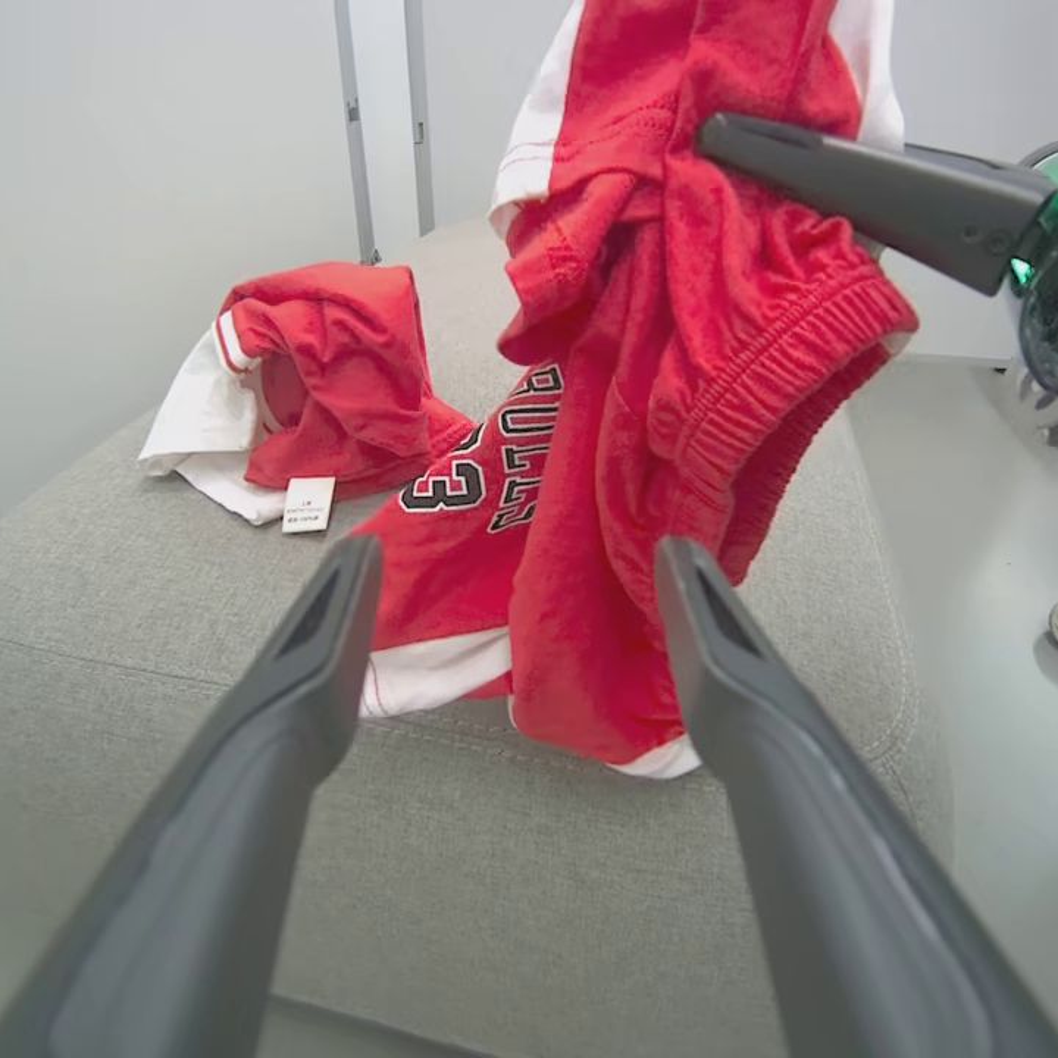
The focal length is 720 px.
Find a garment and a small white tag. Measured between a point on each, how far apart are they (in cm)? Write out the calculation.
Garment: at (301, 401), depth ~ 39.0 cm
Small white tag: at (309, 490), depth ~ 37.9 cm
Offset across the image ~ 4.9 cm
Depth offset = 39.0 - 37.9 = 1.1 cm
Straight-line distance = sqrt(offset across the image**2 + depth offset**2) = sqrt(4.9**2 + 1.1**2) = 5.0 cm
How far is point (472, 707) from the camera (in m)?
0.306
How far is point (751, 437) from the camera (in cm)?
17.2
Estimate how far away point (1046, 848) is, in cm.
60.9
